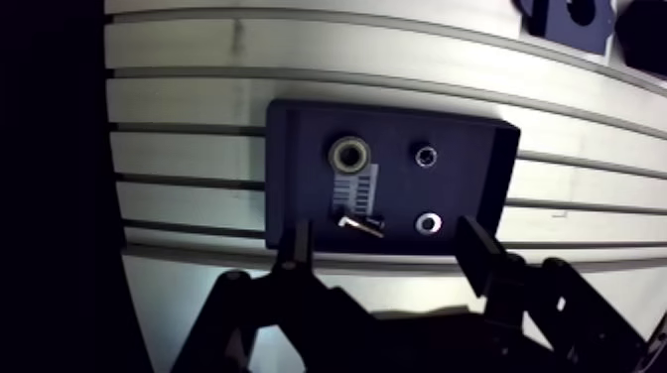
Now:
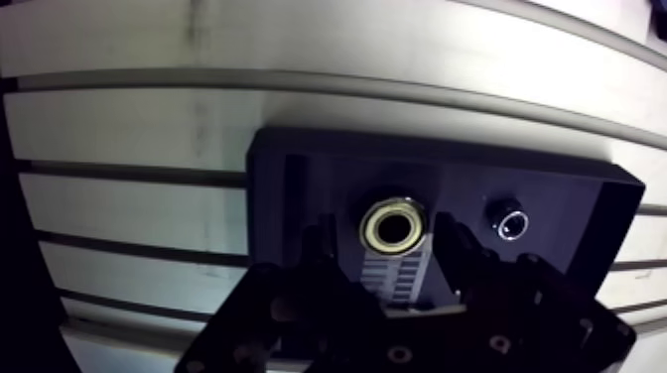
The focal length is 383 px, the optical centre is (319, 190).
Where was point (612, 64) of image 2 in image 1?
[494, 55]
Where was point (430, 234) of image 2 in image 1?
[375, 164]
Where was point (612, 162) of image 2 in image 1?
[502, 119]
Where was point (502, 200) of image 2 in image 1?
[419, 142]
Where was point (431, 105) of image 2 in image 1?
[369, 85]
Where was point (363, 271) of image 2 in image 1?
[334, 189]
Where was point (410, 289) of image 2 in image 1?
[366, 204]
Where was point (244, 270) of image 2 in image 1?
[262, 194]
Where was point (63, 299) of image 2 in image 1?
[125, 228]
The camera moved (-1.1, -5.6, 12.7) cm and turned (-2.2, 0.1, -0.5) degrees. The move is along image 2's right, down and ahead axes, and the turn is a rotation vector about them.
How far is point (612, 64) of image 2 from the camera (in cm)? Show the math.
Same point in image 1: (494, 55)
Lens distortion: too large to triangulate
Depth by eye: about 15.4 cm
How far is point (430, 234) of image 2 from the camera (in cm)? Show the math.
Same point in image 1: (375, 164)
Lens distortion: small
Corrected for the turn = (375, 164) rotated by (2.2, -0.1, 0.5) degrees = (375, 150)
Parallax in y = 150 - 234 = -84 px
Pixels from centre = 150 - 190 = -40 px
Depth = (focal length * move down - pixels from centre * move ahead) / parallax = (383 * (-5.6) - (-40) * 12.7) / (-84) = (-2144.8 - (-508)) / (-84) = -1636.8 / (-84) = 19.5 cm
